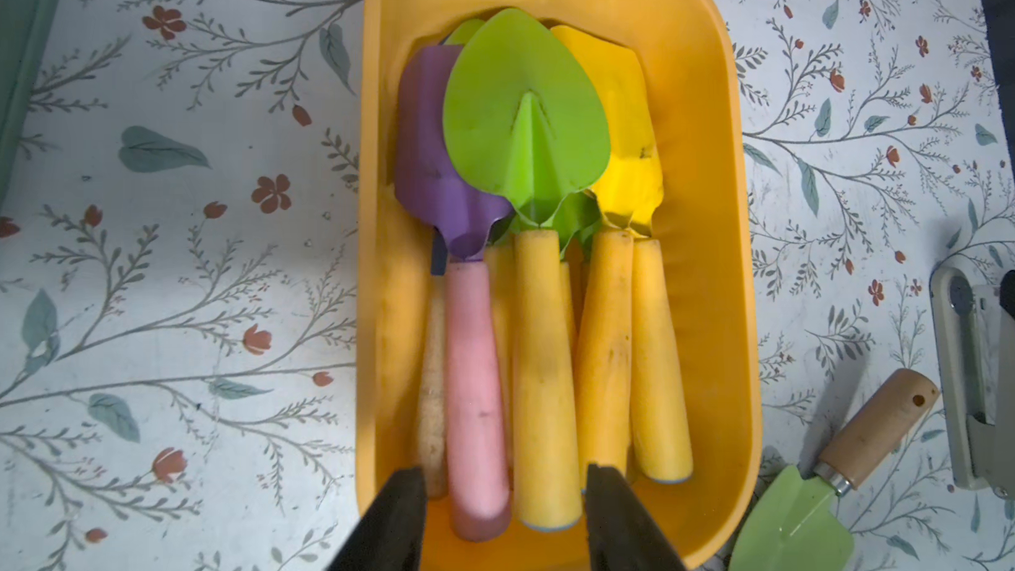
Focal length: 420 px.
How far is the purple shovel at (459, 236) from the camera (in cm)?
16.6
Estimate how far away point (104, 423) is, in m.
0.160
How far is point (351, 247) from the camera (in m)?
0.194
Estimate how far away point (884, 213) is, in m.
0.313
